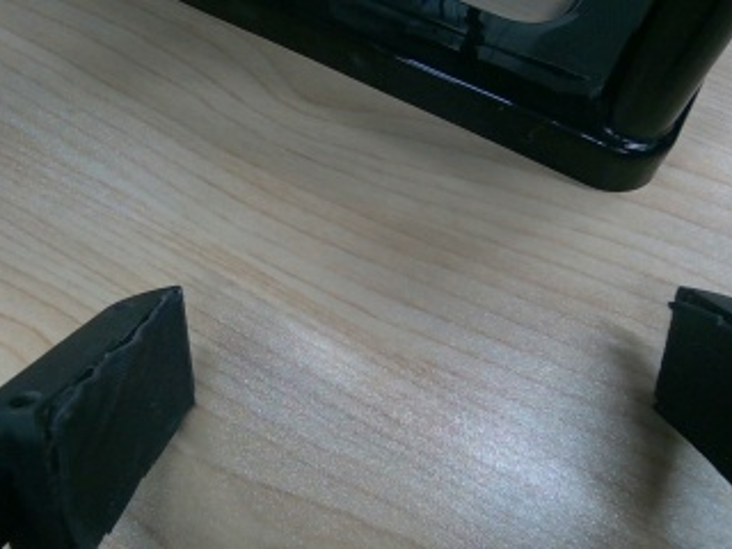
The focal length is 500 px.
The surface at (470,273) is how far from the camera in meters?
0.108
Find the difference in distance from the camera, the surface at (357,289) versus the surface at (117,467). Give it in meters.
0.041
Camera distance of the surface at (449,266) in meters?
0.108
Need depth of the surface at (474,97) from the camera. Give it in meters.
0.117
